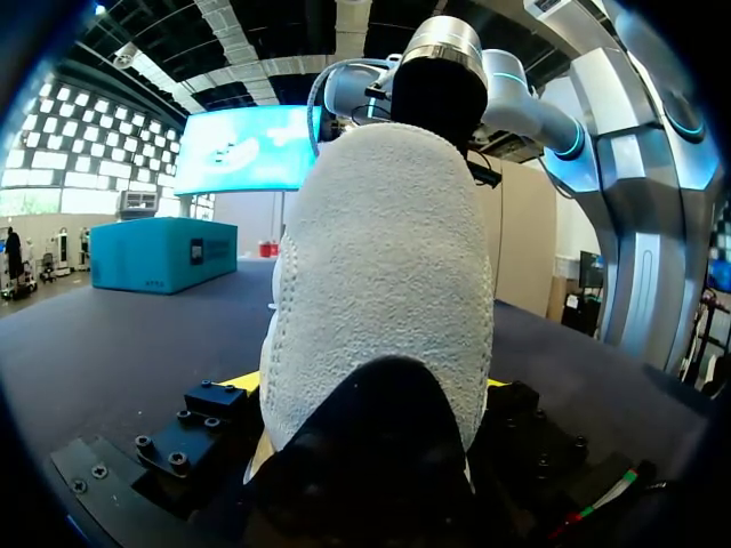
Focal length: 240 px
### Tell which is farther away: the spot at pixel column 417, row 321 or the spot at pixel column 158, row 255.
spot at pixel column 158, row 255

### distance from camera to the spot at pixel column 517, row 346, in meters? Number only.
0.220

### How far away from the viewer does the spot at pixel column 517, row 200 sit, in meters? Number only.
2.115

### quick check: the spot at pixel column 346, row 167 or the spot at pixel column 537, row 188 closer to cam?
spot at pixel column 346, row 167

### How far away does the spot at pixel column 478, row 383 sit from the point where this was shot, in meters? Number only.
0.066

